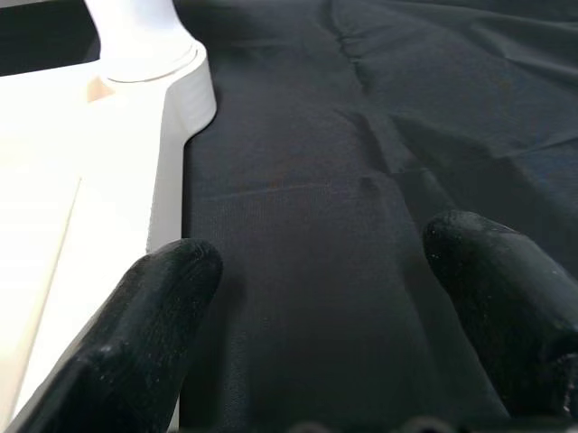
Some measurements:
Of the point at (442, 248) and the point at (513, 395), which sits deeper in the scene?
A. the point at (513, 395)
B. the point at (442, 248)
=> B
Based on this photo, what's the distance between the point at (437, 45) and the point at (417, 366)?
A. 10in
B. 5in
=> A
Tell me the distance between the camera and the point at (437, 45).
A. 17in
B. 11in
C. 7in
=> B
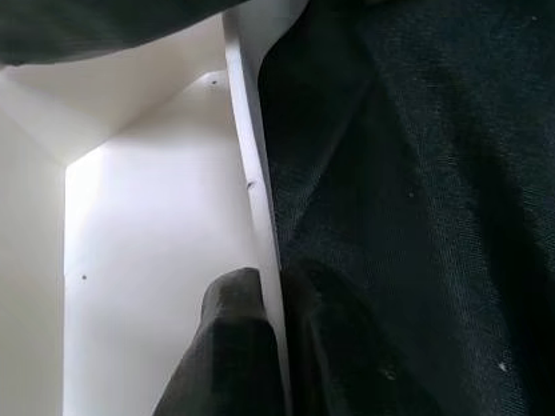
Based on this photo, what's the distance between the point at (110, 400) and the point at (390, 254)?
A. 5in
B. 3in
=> B
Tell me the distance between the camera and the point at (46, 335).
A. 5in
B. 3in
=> A
